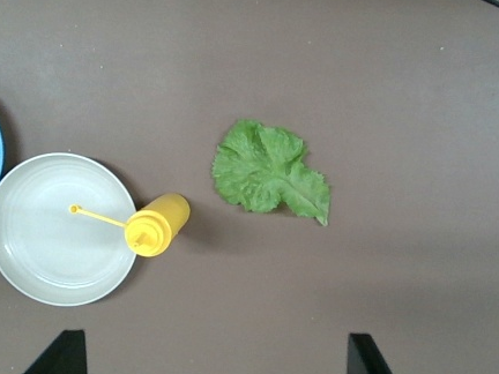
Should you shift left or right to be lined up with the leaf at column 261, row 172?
right

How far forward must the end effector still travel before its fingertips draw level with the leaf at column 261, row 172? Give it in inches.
approx. 16.0 inches

